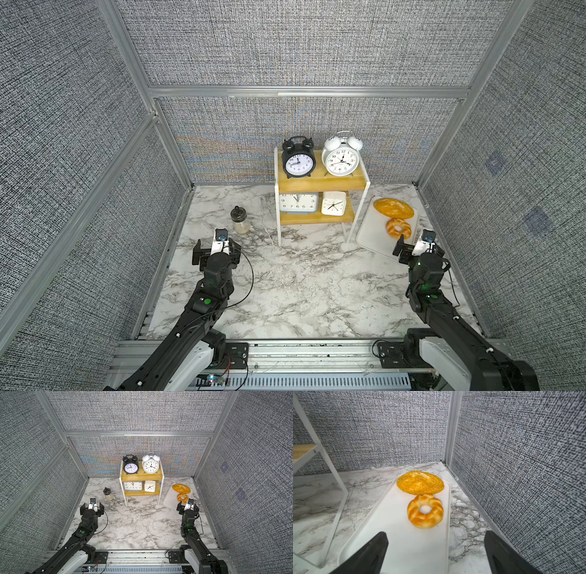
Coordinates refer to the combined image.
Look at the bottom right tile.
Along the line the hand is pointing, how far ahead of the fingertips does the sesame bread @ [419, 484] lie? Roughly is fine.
About 0.23 meters along the axis.
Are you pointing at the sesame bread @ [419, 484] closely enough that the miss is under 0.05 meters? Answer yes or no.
No
